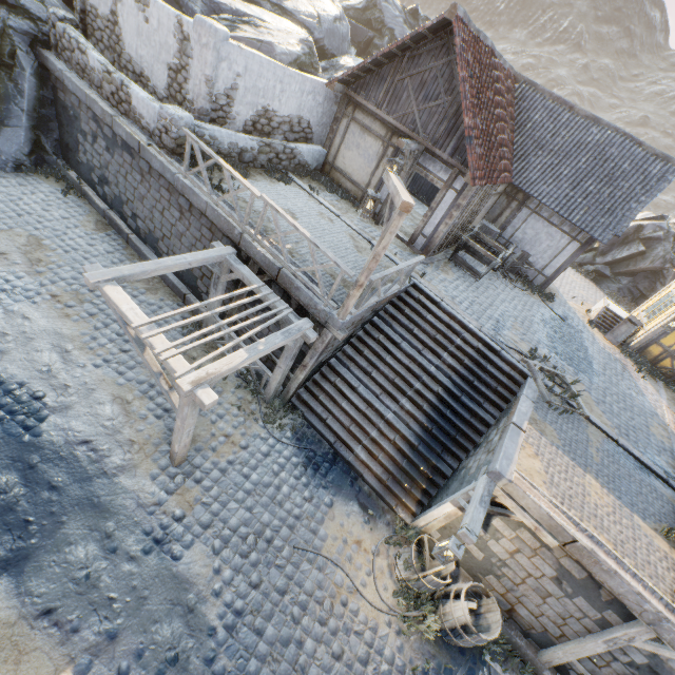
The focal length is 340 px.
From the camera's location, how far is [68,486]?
641 centimetres

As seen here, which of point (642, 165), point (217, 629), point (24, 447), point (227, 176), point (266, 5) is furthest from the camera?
point (266, 5)

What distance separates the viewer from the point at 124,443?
24.0 ft

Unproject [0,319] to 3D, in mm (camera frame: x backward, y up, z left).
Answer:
(-8000, 438, 7988)

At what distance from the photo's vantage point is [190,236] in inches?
392

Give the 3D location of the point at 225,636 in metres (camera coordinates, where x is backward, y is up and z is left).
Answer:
(-5.90, -5.23, 1.96)

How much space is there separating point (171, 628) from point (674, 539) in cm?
1044

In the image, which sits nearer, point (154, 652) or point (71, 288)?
point (154, 652)

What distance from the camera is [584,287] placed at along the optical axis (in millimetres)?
19188

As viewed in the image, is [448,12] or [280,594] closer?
[280,594]

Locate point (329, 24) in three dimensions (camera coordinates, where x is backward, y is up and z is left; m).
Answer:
(-19.56, 18.13, 0.46)

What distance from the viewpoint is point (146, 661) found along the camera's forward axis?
5.34m

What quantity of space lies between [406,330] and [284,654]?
312 inches

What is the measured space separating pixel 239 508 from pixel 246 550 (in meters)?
0.81

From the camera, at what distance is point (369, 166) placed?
40.5 feet

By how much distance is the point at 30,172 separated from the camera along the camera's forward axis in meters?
11.8

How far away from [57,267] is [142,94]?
5497mm

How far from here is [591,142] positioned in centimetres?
1335

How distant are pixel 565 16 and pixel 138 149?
331 feet

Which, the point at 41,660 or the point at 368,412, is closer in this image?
the point at 41,660

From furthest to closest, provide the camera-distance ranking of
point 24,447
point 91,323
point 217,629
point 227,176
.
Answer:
point 91,323, point 227,176, point 24,447, point 217,629

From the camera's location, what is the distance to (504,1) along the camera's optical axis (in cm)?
7019

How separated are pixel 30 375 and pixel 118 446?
8.46 ft
